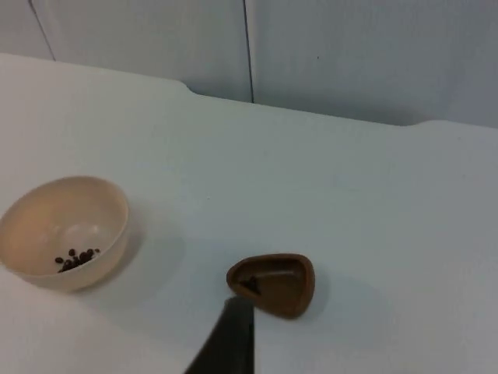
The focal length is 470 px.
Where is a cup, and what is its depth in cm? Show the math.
Position in the image: (274, 283)
Opposite edges: (229, 286), (314, 286)
Size in pixels = 314 - 229 = 85 px
True size ≈ 9.1 cm
Depth = focal length × true size / size in pixels = 470 × 9.1 / 85 = 50.3 cm
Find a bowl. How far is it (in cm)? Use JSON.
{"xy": [47, 211], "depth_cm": 57.4}
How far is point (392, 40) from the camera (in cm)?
63.9
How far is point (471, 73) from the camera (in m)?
0.634
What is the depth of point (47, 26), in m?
0.846
